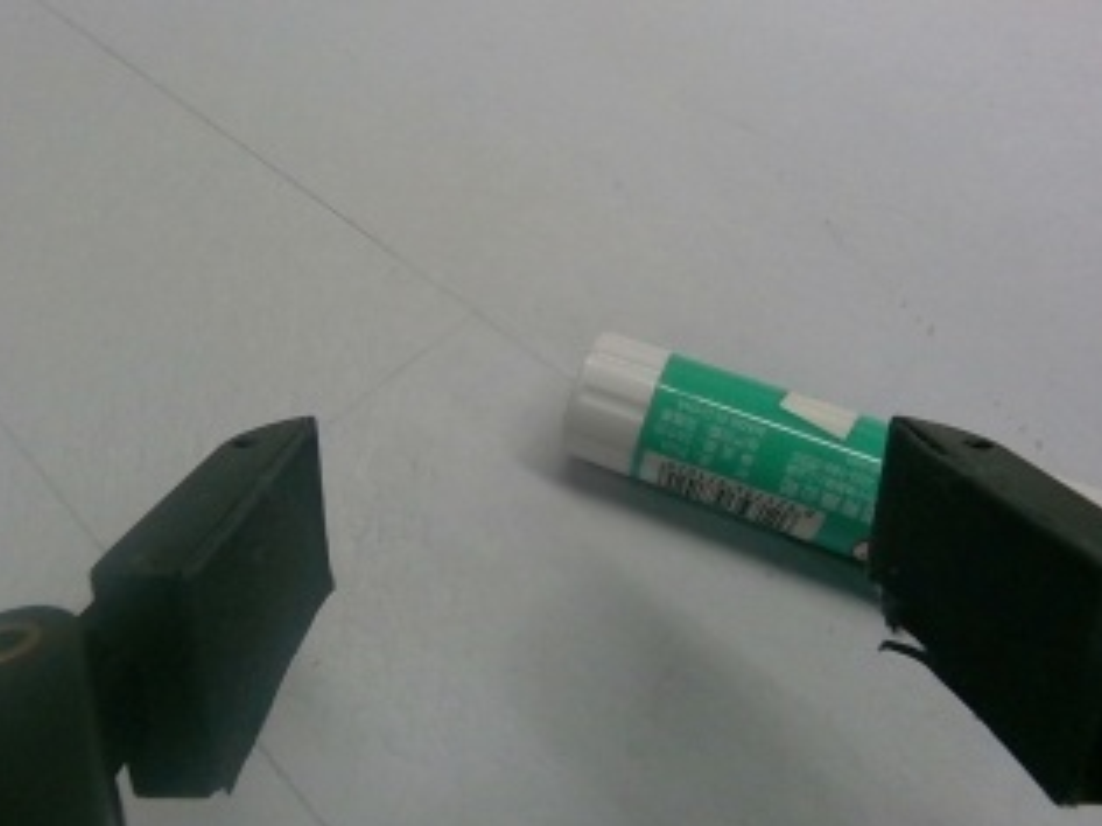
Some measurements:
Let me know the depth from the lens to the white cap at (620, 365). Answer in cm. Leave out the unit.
14.3
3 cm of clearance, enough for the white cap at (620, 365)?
yes
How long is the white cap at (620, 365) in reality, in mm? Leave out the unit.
25
